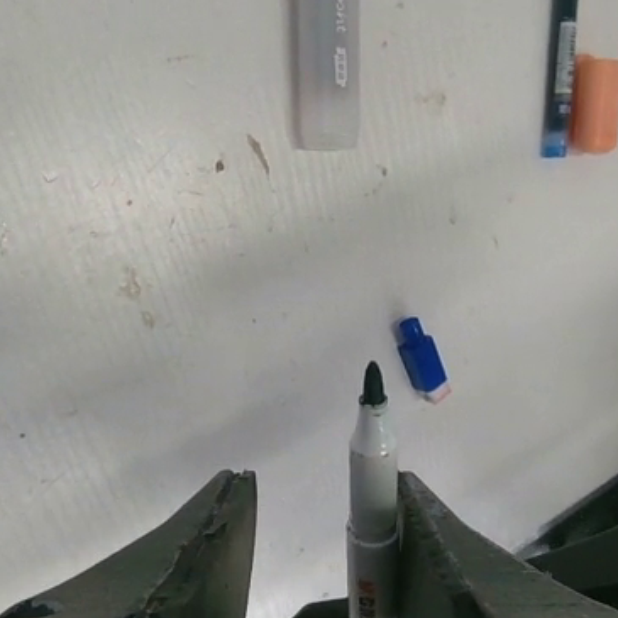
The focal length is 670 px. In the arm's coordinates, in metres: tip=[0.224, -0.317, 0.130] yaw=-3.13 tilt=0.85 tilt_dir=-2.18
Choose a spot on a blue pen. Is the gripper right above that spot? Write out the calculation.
Blue pen: at (564, 66)
Spot straight below the gripper: (152, 395)
Error right in the image ~ 0.195 m
Error up in the image ~ 0.135 m
Image right, in the arm's axes = (cos(yaw), sin(yaw)) = (cos(-3.13), sin(-3.13)) = (-1.000, -0.012)
Image up, in the arm's axes = (-sin(yaw), cos(yaw)) = (0.012, -1.000)
Move = error right * image right + error up * image up = 0.195 * (-1.000, -0.012) + 0.135 * (0.012, -1.000) = (-0.193, -0.137) m
Goal = tip + move = (0.224, -0.317) + (-0.193, -0.137) = (0.031, -0.454) m
Distance to move = sqrt((-0.193)**2 + (-0.137)**2) = 0.237 m
Lined up (within 0.02 m)? 0.237 >= 0.02, so no
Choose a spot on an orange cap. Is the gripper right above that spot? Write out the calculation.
Orange cap: at (596, 105)
Spot straight below the gripper: (152, 395)
Error right in the image ~ 0.209 m
Error up in the image ~ 0.119 m
Image right, in the arm's axes = (cos(yaw), sin(yaw)) = (cos(-3.13), sin(-3.13)) = (-1.000, -0.012)
Image up, in the arm's axes = (-sin(yaw), cos(yaw)) = (0.012, -1.000)
Move = error right * image right + error up * image up = 0.209 * (-1.000, -0.012) + 0.119 * (0.012, -1.000) = (-0.208, -0.122) m
Goal = tip + move = (0.224, -0.317) + (-0.208, -0.122) = (0.016, -0.439) m
Distance to move = sqrt((-0.208)**2 + (-0.122)**2) = 0.241 m
Lined up (within 0.02 m)? 0.241 >= 0.02, so no
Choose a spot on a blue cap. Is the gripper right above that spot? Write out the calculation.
Blue cap: at (424, 358)
Spot straight below the gripper: (152, 395)
Error right in the image ~ 0.118 m
Error up in the image ~ 0.006 m
Image right, in the arm's axes = (cos(yaw), sin(yaw)) = (cos(-3.13), sin(-3.13)) = (-1.000, -0.012)
Image up, in the arm's axes = (-sin(yaw), cos(yaw)) = (0.012, -1.000)
Move = error right * image right + error up * image up = 0.118 * (-1.000, -0.012) + 0.006 * (0.012, -1.000) = (-0.118, -0.007) m
Goal = tip + move = (0.224, -0.317) + (-0.118, -0.007) = (0.106, -0.324) m
Distance to move = sqrt((-0.118)**2 + (-0.007)**2) = 0.118 m
Lined up (within 0.02 m)? 0.118 >= 0.02, so no
